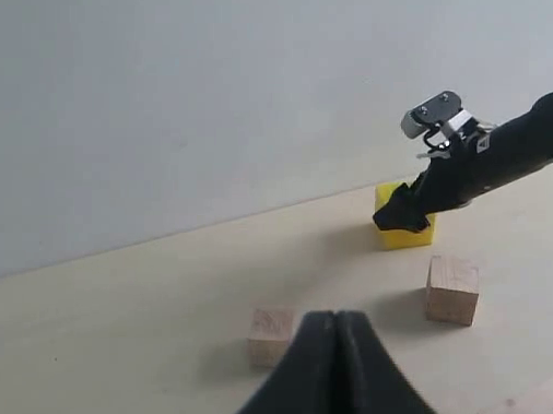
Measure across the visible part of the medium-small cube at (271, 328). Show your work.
True span ≈ 5.7 cm
Endpoints: (264, 365), (276, 307)
Span in pixels = sqrt((276 - 264)^2 + (365 - 307)^2) = 59 px
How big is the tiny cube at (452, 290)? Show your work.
True span ≈ 6.8 cm
Endpoints: (448, 321), (457, 257)
Span in pixels = sqrt((457 - 448)^2 + (321 - 257)^2) = 65 px
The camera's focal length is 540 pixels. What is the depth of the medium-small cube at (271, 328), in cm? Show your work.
Depth = focal length * true span / span in pixels = 540 * 5.7 / 59 = 52.2 cm
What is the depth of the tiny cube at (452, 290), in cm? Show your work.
Depth = focal length * true span / span in pixels = 540 * 6.8 / 65 = 56.5 cm
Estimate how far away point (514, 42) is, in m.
0.748
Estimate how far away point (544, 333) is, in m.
0.563
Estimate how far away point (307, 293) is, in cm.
60.5
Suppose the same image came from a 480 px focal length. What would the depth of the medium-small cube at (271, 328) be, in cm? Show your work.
Depth = focal length * true span / span in pixels = 480 * 5.7 / 59 = 46.4 cm
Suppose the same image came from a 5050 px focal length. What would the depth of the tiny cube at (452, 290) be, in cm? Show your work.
Depth = focal length * true span / span in pixels = 5050 * 6.8 / 65 = 528.3 cm
